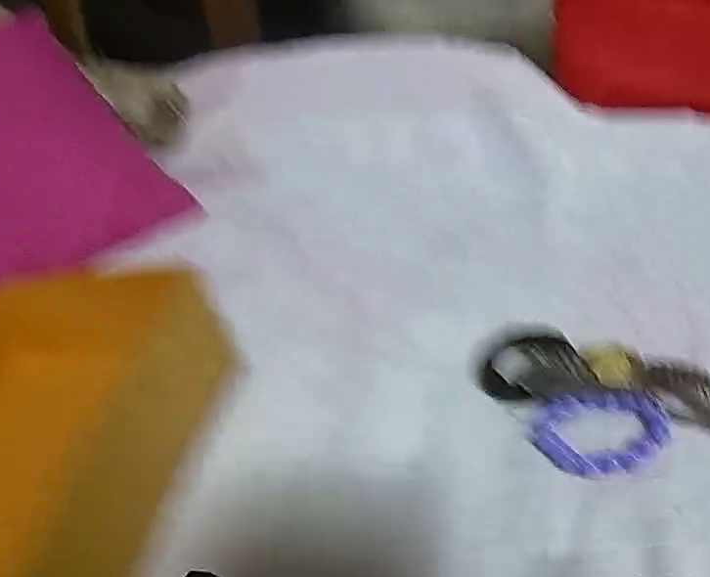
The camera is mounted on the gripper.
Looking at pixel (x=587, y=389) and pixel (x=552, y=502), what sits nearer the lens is pixel (x=552, y=502).
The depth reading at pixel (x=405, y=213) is 17.7in.
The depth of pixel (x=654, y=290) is 12.3in.
